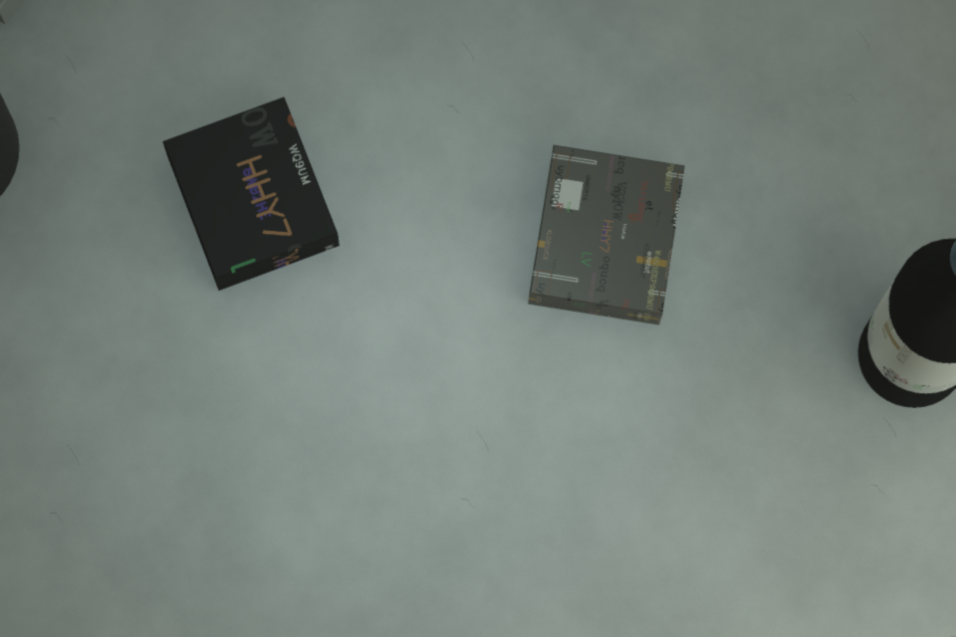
**Question:** I want to know how far point (941, 106) is from the box located at (251, 193).
1) 0.39 m 2) 0.68 m 3) 0.22 m
**Answer:** 1

**Question:** I want to know how far point (777, 253) is from point (244, 223).
1) 0.29 m 2) 0.15 m
**Answer:** 1

**Question:** I want to know how far point (925, 328) is from point (657, 11).
1) 0.29 m 2) 0.96 m 3) 0.53 m
**Answer:** 1

**Question:** I want to know how far point (802, 421) is from point (661, 204).
1) 0.14 m 2) 0.08 m
**Answer:** 1

**Question:** Report the depth value at the box located at (251, 193).
1) 0.97 m 2) 0.57 m 3) 2.76 m 4) 1.63 m
**Answer:** 4

